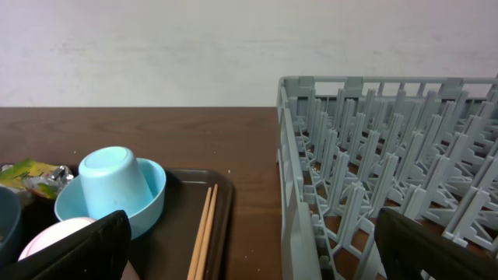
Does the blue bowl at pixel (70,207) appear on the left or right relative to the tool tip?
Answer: left
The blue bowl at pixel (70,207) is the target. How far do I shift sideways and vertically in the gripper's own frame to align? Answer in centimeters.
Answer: left by 20.0; down by 11.6
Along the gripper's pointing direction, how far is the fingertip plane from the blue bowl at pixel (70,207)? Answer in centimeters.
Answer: 15.2
